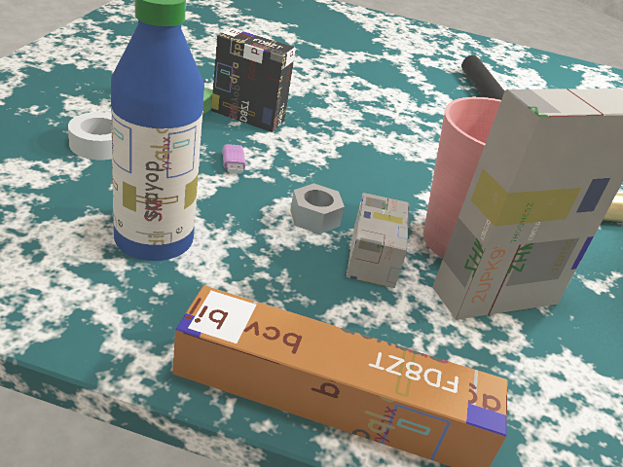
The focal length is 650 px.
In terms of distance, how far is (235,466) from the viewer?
378 millimetres

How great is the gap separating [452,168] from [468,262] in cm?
7.5

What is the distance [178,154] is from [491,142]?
0.201m

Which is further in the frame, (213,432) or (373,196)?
(373,196)

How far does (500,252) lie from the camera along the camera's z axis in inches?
17.36

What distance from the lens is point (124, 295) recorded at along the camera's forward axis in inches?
17.16

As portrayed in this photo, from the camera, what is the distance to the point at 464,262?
45.5cm

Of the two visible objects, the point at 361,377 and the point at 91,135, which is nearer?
the point at 361,377

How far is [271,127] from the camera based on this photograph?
65.1 cm

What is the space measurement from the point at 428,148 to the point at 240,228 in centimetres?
25.7

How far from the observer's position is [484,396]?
0.365 meters

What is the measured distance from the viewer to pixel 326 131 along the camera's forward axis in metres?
0.674

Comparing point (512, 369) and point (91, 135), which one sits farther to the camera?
point (91, 135)

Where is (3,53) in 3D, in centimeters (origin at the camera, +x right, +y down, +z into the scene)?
(-105.0, -61.6, 219.5)

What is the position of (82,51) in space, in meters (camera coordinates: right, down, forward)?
(-0.261, -0.208, 0.735)

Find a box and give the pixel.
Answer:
(343, 378)

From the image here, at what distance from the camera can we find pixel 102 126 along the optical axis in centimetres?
58.9

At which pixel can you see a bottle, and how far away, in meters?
(156, 135), 0.408 meters

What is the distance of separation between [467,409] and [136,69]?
275mm
